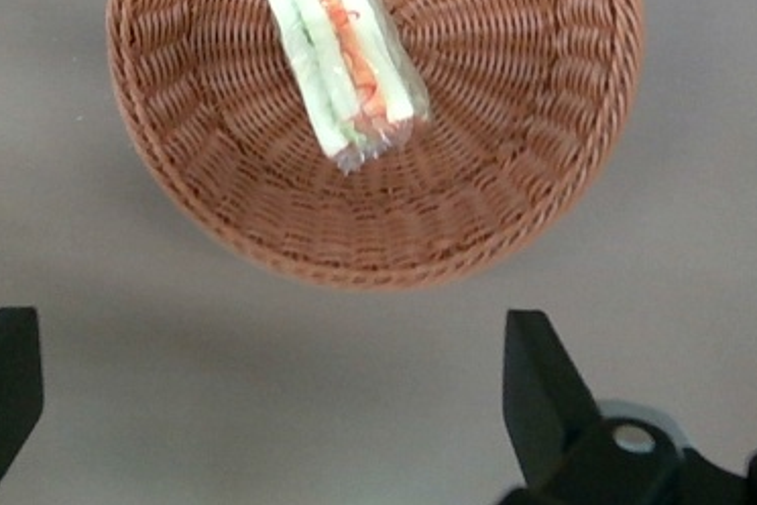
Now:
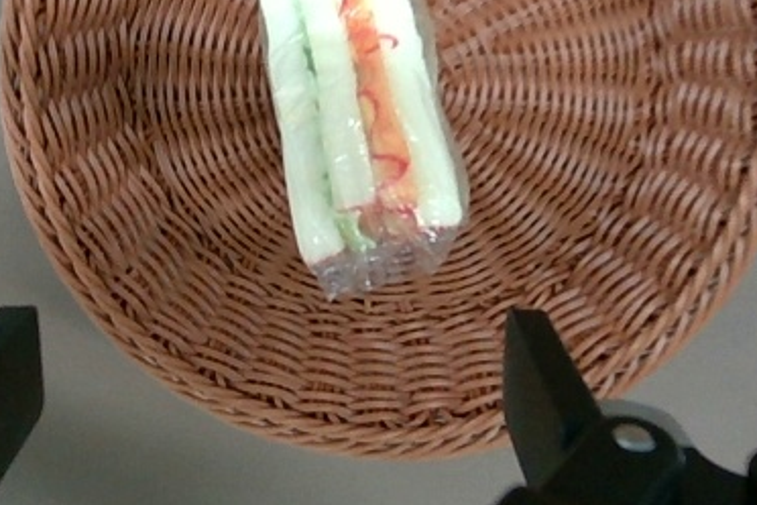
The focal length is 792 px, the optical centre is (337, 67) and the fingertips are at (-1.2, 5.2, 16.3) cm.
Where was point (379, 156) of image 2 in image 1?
[359, 86]
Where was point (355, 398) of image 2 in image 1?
[392, 252]
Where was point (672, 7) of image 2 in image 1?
out of view
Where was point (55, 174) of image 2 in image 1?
[164, 144]
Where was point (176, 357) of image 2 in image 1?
[267, 248]
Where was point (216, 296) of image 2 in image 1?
[286, 205]
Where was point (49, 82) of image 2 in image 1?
[147, 85]
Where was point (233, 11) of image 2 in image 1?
[254, 12]
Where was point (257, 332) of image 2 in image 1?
[319, 224]
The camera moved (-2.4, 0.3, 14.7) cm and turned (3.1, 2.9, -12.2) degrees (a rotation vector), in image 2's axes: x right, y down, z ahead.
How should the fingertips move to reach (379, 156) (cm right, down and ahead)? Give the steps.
Same point in image 1: (359, 86)
Lens distortion: small
Corrected for the turn = (359, 86) rotated by (-3.1, -2.9, 12.2) degrees = (310, 129)
Parallax in x = 310 - 379 = -69 px
Pixels from centre = 310 - 337 = -27 px
Depth = (focal length * move right - pixels from centre * move ahead) / parallax = (792 * (-2.4) - (-27) * 14.7) / (-69) = (-1900.8 - (-396.9)) / (-69) = -1503.9 / (-69) = 21.8 cm
Right of the camera = (x - centre x) * depth / focal length = (379 - 337) * 21.8 / 792 = 1.2 cm
Down from the camera = (y - centre y) * depth / focal length = (156 - 67) * 21.8 / 792 = 2.4 cm
From the fingertips = (right, down, depth) - fingertips = (1.2, 2.4, 21.8) - (-1.2, 5.2, 16.3) = (2.4, -2.8, 5.5) cm
Would the fingertips close on that exact spot? no
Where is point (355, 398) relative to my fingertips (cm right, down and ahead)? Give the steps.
Same point in image 1: (392, 252)
Lens distortion: small
Corrected for the turn = (392, 252) rotated by (-3.1, -2.9, 12.2) degrees = (307, 301)
Parallax in y = 301 - 398 = -97 px
Pixels from centre = 301 - 67 = 234 px
Depth = (focal length * move down - pixels from centre * move ahead) / parallax = (792 * 0.3 - 234 * 14.7) / (-97) = (237.6 - 3439.8) / (-97) = -3202.2 / (-97) = 33.0 cm
Right of the camera = (x - centre x) * depth / focal length = (355 - 337) * 33.0 / 792 = 0.8 cm
Down from the camera = (y - centre y) * depth / focal length = (398 - 67) * 33.0 / 792 = 13.8 cm
From the fingertips = (right, down, depth) - fingertips = (0.8, 13.8, 33.0) - (-1.2, 5.2, 16.3) = (2.0, 8.6, 16.7) cm
Would the fingertips close on that exact spot? no
